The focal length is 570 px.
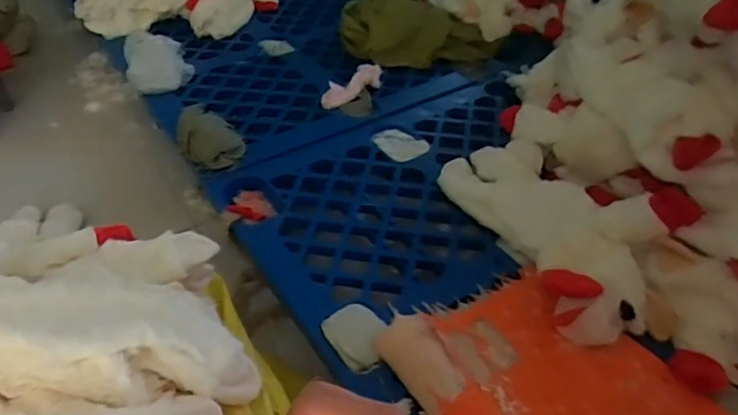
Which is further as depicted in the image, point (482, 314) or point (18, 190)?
point (18, 190)

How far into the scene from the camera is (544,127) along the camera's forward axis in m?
1.379

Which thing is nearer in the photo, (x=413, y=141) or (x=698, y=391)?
(x=698, y=391)

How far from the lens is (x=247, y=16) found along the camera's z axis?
217.5 cm

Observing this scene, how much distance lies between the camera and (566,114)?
1337 mm

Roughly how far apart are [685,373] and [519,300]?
290 millimetres

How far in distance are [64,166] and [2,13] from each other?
0.919 m

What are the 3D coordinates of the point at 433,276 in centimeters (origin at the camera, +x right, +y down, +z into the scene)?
(13.3, 14.2, 118.7)

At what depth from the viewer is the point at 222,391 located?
0.782 metres

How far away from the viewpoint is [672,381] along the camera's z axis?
0.926m

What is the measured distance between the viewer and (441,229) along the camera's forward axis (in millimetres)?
1280

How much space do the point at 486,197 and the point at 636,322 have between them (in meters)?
0.405

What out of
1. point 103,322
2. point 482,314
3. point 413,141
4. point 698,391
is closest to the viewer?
point 103,322

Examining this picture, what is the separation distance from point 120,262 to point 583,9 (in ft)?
3.896

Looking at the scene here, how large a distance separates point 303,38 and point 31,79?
39.02 inches

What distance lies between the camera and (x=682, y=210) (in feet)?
3.578

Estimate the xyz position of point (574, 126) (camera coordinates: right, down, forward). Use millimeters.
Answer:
(464, -182, 1297)

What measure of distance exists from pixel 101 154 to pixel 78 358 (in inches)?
47.66

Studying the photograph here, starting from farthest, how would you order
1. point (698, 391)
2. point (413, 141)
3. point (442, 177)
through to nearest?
point (413, 141) > point (442, 177) > point (698, 391)

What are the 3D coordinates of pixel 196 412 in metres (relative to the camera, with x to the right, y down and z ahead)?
(-0.224, 0.266, 0.746)

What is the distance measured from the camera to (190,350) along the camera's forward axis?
2.528 feet

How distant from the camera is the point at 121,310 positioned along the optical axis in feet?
2.392

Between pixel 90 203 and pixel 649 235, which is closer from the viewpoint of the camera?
pixel 649 235
